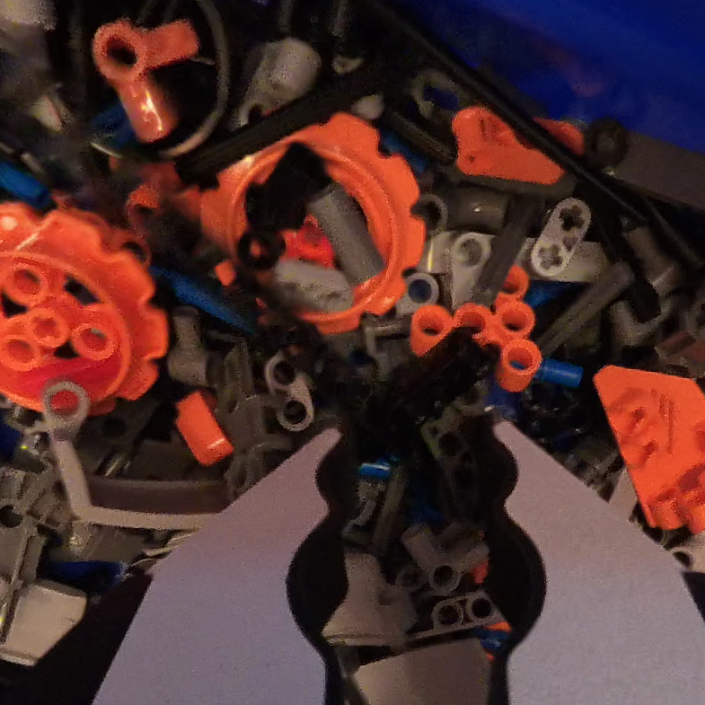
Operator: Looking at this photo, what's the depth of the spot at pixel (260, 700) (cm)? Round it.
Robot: From where the picture was taken, the spot at pixel (260, 700) is about 7 centimetres away.
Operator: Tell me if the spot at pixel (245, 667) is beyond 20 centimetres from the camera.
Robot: No.
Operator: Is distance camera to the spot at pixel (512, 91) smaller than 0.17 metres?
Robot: Yes.
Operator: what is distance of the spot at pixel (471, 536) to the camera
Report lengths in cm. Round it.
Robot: The spot at pixel (471, 536) sits 15 centimetres from the camera.
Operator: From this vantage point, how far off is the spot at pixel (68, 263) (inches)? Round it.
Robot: The distance from the camera to the spot at pixel (68, 263) is 5 inches.
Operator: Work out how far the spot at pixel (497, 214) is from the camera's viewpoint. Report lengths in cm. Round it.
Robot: In camera coordinates, the spot at pixel (497, 214) has a depth of 14 centimetres.
